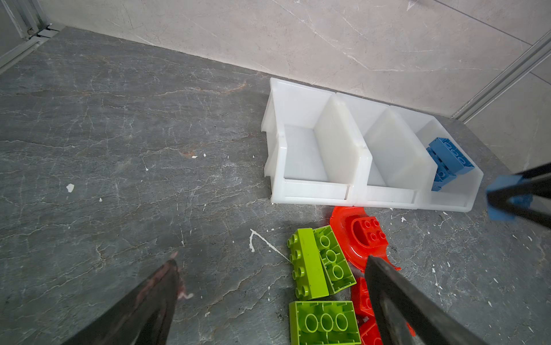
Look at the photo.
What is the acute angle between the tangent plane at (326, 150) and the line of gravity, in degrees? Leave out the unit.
0
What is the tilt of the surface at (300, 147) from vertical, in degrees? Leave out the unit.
89
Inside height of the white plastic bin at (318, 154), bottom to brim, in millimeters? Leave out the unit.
79
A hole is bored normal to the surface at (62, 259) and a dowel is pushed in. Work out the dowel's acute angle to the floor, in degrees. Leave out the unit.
90
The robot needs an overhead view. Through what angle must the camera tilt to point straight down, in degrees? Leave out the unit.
40
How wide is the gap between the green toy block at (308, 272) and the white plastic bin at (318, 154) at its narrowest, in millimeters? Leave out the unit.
40
